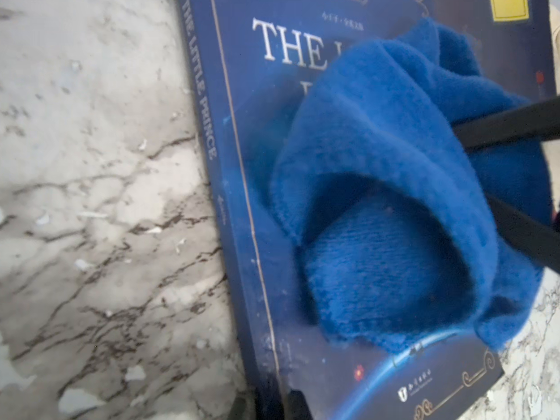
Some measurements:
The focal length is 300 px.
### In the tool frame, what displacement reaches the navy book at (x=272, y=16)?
0.4 centimeters right; 10.3 centimeters up; 6.6 centimeters forward

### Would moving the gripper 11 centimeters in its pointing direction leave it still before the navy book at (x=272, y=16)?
no

